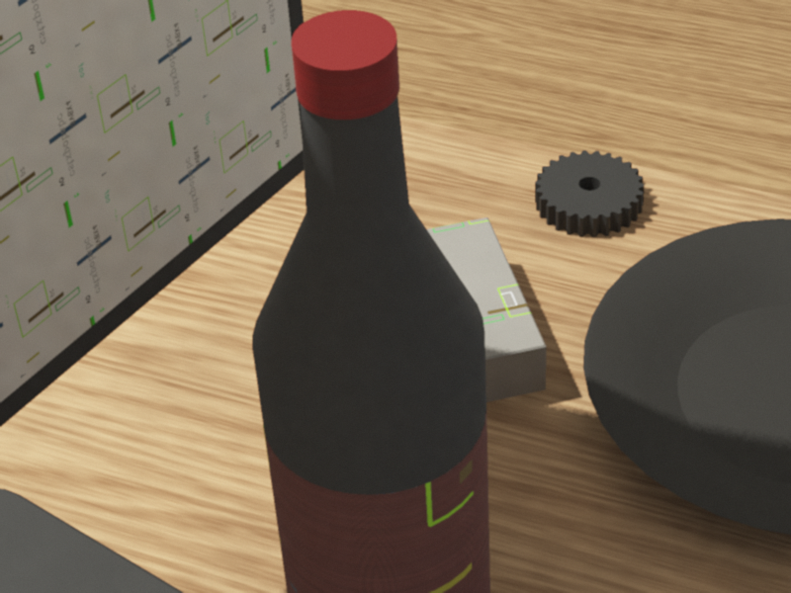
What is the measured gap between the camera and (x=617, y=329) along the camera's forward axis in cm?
81.8

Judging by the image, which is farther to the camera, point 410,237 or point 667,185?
point 667,185

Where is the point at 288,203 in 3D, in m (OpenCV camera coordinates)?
(-0.056, -0.049, 0.924)

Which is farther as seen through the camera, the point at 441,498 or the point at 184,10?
the point at 184,10

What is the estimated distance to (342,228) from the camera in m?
0.53

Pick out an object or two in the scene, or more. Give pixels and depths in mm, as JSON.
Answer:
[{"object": "bottle", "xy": [370, 350], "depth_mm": 544}]

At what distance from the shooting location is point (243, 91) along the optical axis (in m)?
0.69

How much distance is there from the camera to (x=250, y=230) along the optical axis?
35.79 inches

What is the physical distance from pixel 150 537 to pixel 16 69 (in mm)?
257

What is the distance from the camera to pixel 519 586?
2.405 feet

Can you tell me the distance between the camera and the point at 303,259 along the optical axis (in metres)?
0.54

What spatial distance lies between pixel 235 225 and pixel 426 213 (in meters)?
0.21

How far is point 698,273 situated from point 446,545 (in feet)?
0.95

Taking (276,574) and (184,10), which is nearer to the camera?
(184,10)

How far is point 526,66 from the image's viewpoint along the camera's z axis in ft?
7.67

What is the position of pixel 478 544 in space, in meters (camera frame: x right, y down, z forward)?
(0.029, 0.087, 0.624)

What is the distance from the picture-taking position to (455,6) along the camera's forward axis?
2.45 metres

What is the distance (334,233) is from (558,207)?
0.37 meters
